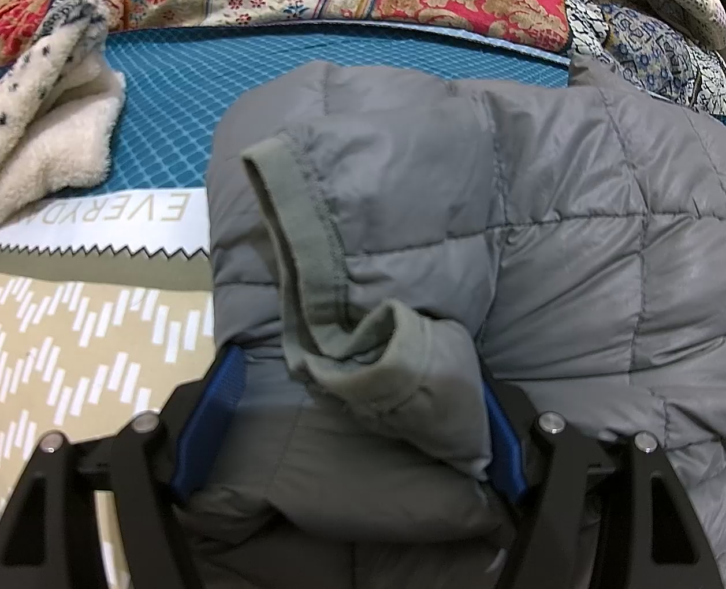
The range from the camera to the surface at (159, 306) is 12.1cm.
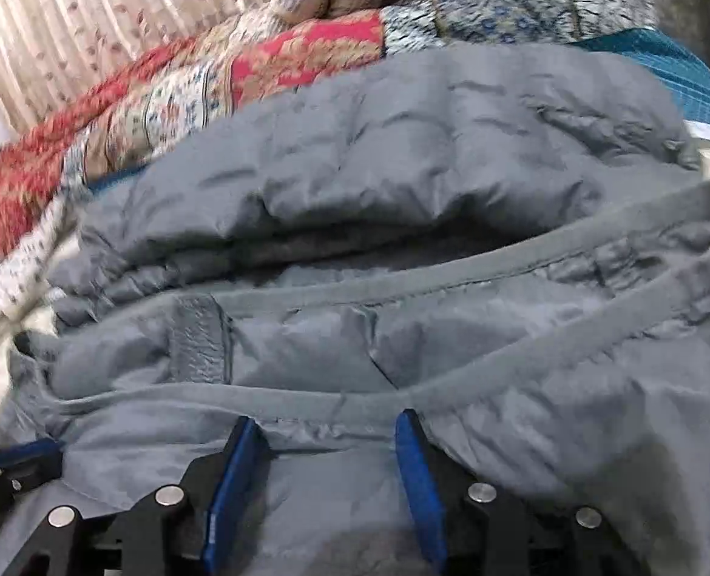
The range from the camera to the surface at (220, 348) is 13.0cm.
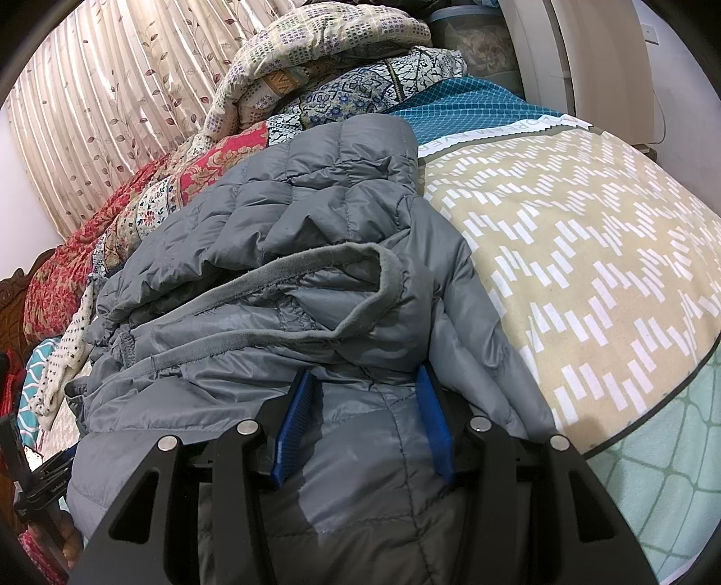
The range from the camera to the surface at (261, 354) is 12.0cm.
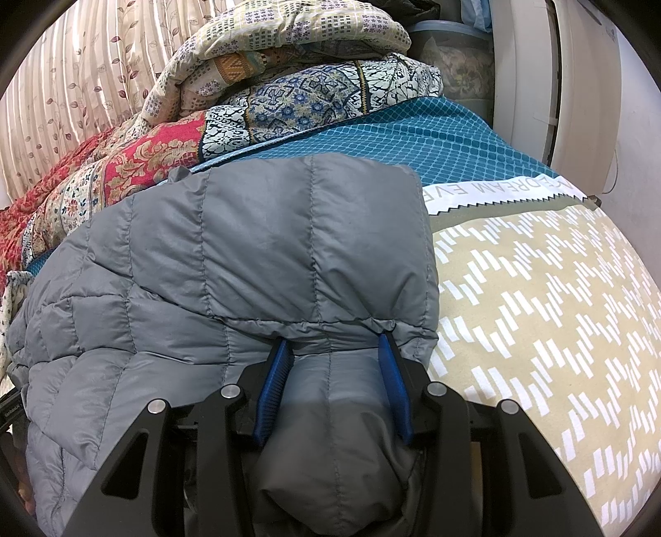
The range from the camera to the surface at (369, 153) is 27.5cm.
